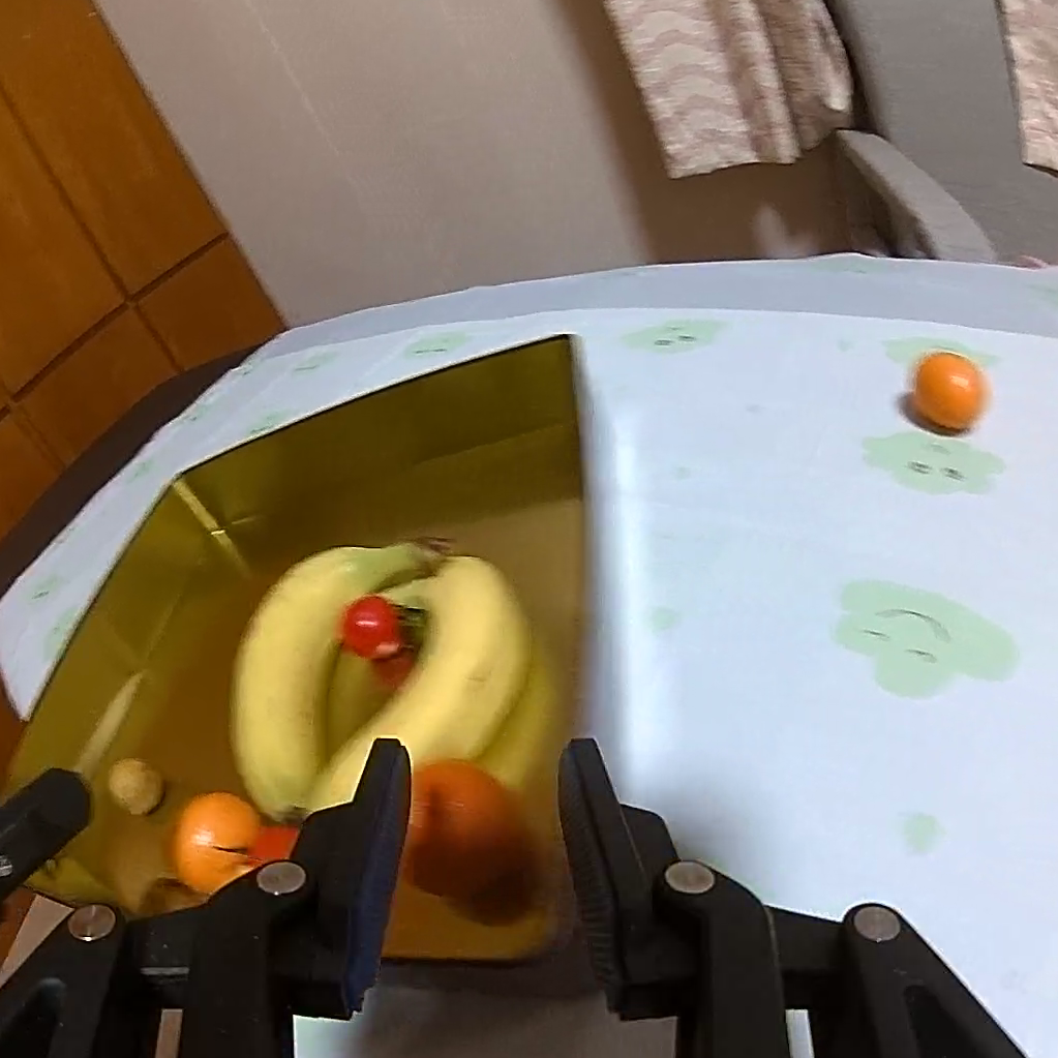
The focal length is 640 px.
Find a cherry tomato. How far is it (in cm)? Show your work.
Position in the image: (372, 632)
Edges: (366, 595), (376, 659)
Size in the image = sqrt((376 - 366)^2 + (659 - 595)^2) = 65 px
True size: about 2.6 cm
Depth = focal length * true size / size in the image = 640 * 2.6 / 65 = 25.6 cm
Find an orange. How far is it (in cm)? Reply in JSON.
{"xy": [947, 389], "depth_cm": 21.3}
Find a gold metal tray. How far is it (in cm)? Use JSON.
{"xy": [471, 455], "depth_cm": 34.6}
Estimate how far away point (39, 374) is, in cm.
101.7
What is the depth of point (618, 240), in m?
1.15
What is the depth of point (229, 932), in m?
0.07
